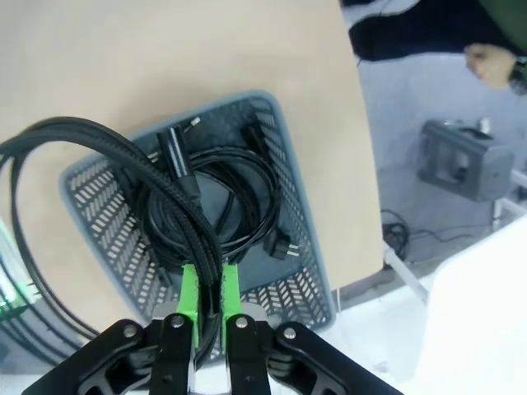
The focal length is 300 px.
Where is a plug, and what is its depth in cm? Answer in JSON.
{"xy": [278, 247], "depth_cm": 40.9}
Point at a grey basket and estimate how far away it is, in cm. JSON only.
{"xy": [290, 288], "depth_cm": 44.2}
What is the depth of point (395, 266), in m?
0.975
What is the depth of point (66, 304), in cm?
43.3
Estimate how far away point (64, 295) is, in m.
0.425
